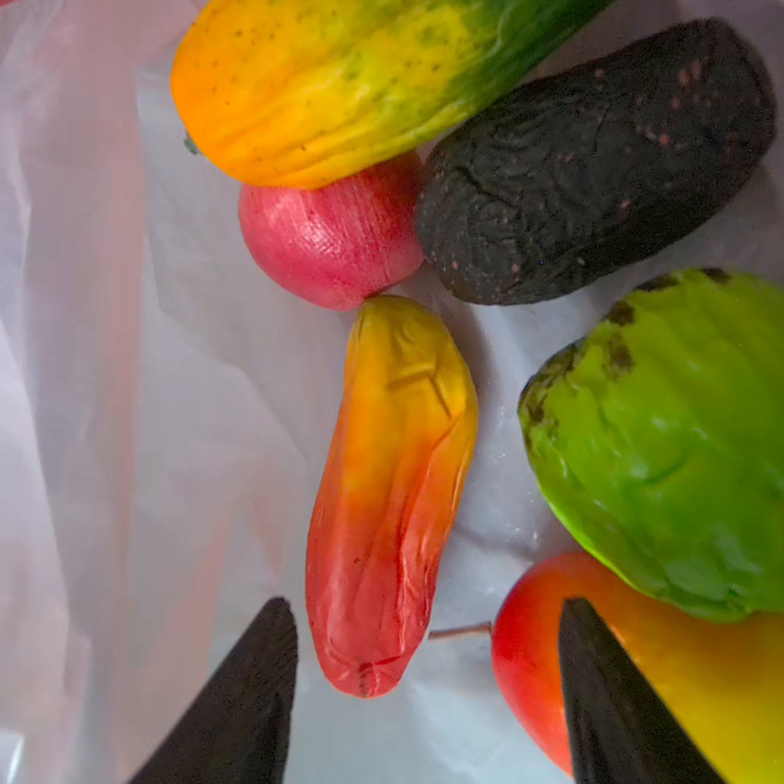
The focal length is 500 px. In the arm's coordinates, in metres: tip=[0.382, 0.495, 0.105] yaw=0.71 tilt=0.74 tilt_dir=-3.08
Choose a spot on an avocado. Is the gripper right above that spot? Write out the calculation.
Avocado: at (596, 166)
Going straight down, the gripper lands at: (582, 493)
Offset right in the image ≈ 0.018 m
Offset up in the image ≈ 0.085 m
Image right, in the arm's axes = (cos(yaw), sin(yaw)) = (cos(0.71), sin(0.71)) = (0.758, 0.652)
Image up, in the arm's axes = (-sin(yaw), cos(yaw)) = (-0.652, 0.758)
Move = offset right × image right + offset up × image up = 0.018 × (0.758, 0.652) + 0.085 × (-0.652, 0.758) = (-0.042, 0.076) m
Target = tip + move = (0.382, 0.495) + (-0.042, 0.076) = (0.340, 0.571) m
Distance to move = √((-0.042)² + 0.076²) = 0.087 m
Lined up (within 0.02 m)? 0.087 ≥ 0.02, so no
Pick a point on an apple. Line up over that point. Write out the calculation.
Apple: at (333, 236)
Going straight down, the gripper lands at: (582, 493)
Offset right in the image ≈ -0.056 m
Offset up in the image ≈ 0.076 m
Image right, in the arm's axes = (cos(yaw), sin(yaw)) = (cos(0.71), sin(0.71)) = (0.758, 0.652)
Image up, in the arm's axes = (-sin(yaw), cos(yaw)) = (-0.652, 0.758)
Move = offset right × image right + offset up × image up = -0.056 × (0.758, 0.652) + 0.076 × (-0.652, 0.758) = (-0.092, 0.021) m
Target = tip + move = (0.382, 0.495) + (-0.092, 0.021) = (0.290, 0.516) m
Distance to move = √((-0.092)² + 0.021²) = 0.094 m
Lined up to begin with (within 0.02 m)? 0.094 ≥ 0.02, so no
